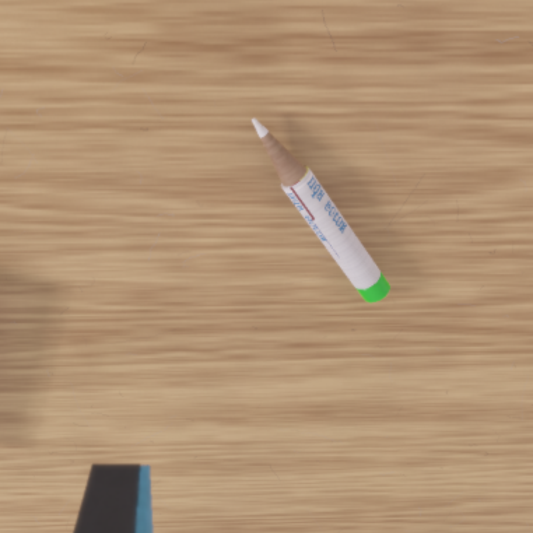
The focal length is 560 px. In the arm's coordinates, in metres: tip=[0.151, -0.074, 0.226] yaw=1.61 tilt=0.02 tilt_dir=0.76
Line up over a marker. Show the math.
Marker: at (325, 218)
Where the gripper would land: (248, 124)
Offset right in the picture ≈ 0.037 m
Offset up in the picture ≈ -0.041 m
Picture right, in the arm's axes = (cos(yaw), sin(yaw)) = (cos(1.61), sin(1.61)) = (-0.039, 0.999)
Picture up, in the arm's axes = (-sin(yaw), cos(yaw)) = (-0.999, -0.039)
Move = offset right · picture right + offset up · picture up = 0.037 · (-0.039, 0.999) + (-0.041) · (-0.999, -0.039) = (0.040, 0.039) m
Target = tip + move = (0.151, -0.074) + (0.040, 0.039) = (0.191, -0.035) m
Length of the move = √(0.040² + 0.039²) = 0.056 m
Lined up before moving (within 0.02 m)? 0.056 ≥ 0.02, so no
